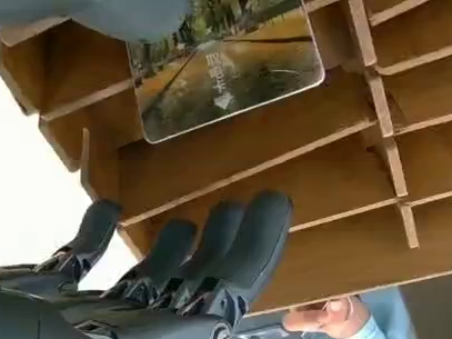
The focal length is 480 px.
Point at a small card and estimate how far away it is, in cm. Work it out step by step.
Position in the image: (238, 59)
Endpoints: (130, 64), (303, 3)
Span in the image = sqrt((303 - 130)^2 + (64 - 3)^2) = 183 px
True span ≈ 5.4 cm
Depth = focal length * true span / span in the image = 480 * 5.4 / 183 = 14.2 cm
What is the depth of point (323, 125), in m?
0.16
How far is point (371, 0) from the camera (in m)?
0.14
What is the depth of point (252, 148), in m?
0.17
